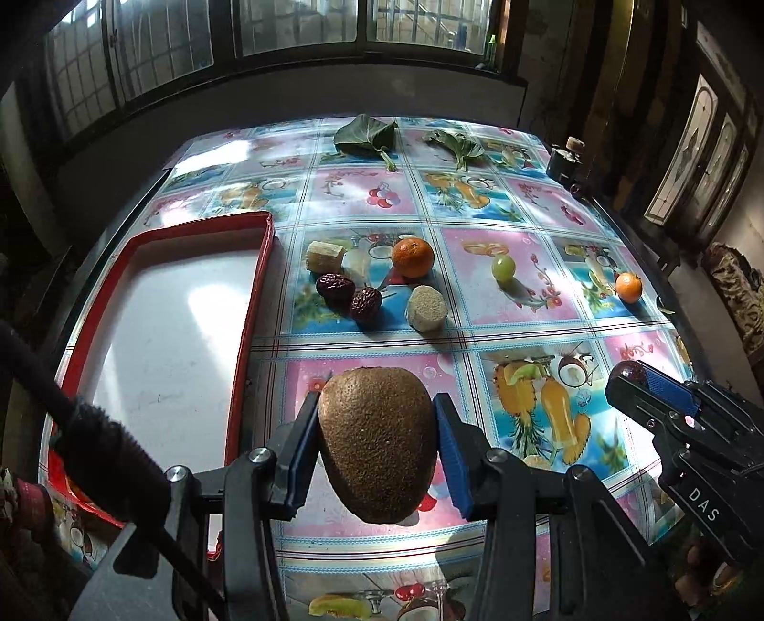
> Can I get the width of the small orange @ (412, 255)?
3.6 centimeters.
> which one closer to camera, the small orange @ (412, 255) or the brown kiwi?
The brown kiwi.
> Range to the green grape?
25.0 centimeters.
